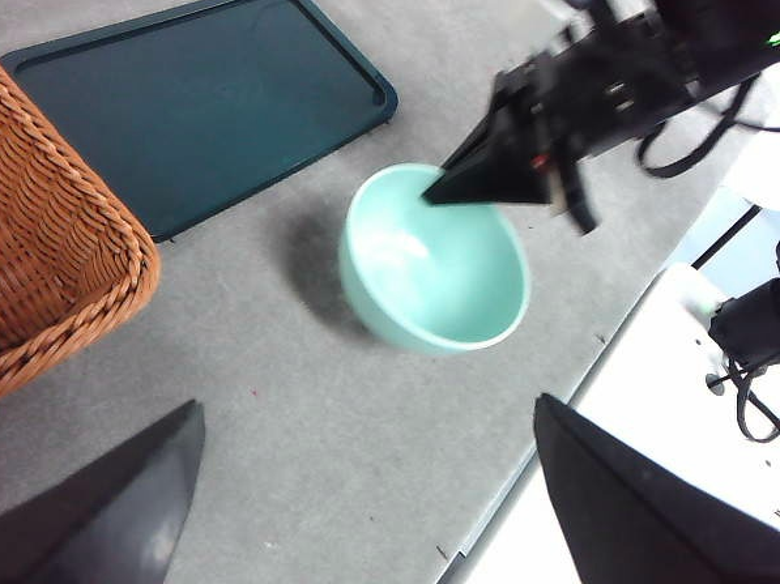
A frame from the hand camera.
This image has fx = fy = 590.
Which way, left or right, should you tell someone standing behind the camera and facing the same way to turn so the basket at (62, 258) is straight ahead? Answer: left
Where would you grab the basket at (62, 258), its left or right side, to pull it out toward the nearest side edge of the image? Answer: left
